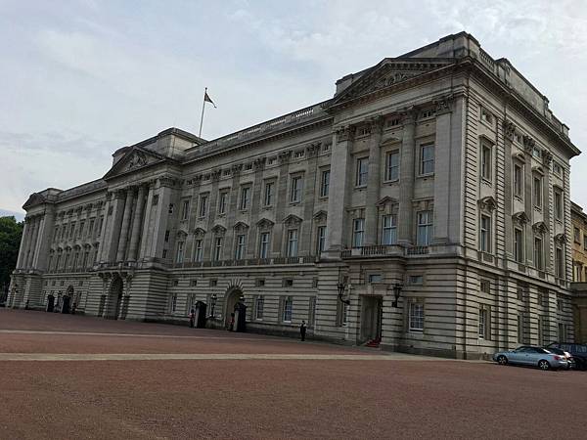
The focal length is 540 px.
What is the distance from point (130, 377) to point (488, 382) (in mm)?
12667

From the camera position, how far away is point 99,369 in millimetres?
15102

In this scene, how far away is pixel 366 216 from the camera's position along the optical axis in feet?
136

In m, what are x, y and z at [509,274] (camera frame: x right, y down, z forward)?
(15.85, 3.99, 39.34)

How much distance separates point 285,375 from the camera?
16.7 m

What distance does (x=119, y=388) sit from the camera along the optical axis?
12047mm

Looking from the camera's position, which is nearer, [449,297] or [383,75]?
[449,297]

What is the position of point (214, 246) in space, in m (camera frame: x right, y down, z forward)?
(-8.78, 3.00, 59.69)

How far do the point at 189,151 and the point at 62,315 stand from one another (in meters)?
26.0

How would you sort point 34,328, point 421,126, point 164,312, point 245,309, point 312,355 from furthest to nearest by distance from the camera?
point 164,312
point 245,309
point 421,126
point 34,328
point 312,355

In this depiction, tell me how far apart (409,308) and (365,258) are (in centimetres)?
462

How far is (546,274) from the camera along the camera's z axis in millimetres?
45312

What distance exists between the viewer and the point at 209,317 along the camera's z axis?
56.1 metres

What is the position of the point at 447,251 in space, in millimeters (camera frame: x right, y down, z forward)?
(10235, 2112, 35562)

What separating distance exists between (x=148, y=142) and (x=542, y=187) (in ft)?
163

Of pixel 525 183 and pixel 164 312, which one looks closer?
pixel 525 183

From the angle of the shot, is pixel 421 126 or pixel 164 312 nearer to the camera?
pixel 421 126

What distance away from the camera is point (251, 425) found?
368 inches

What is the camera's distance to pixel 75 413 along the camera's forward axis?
30.4ft

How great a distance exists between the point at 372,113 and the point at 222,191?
23371 mm

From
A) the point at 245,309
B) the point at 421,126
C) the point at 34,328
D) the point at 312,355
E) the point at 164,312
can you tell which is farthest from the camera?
the point at 164,312

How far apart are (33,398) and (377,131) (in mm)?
36104

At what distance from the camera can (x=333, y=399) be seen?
12750 mm
